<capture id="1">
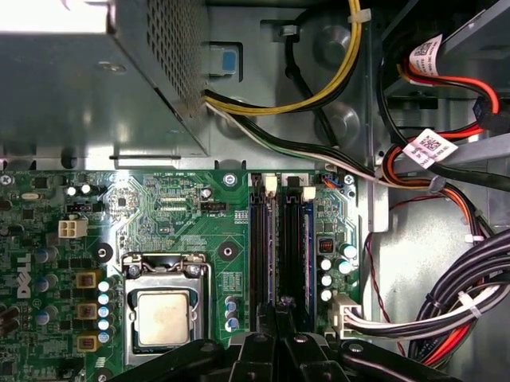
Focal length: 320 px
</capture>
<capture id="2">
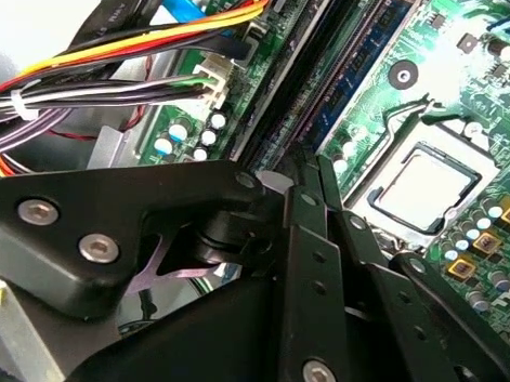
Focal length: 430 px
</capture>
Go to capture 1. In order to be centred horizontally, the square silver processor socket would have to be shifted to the right.
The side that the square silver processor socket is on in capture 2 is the right.
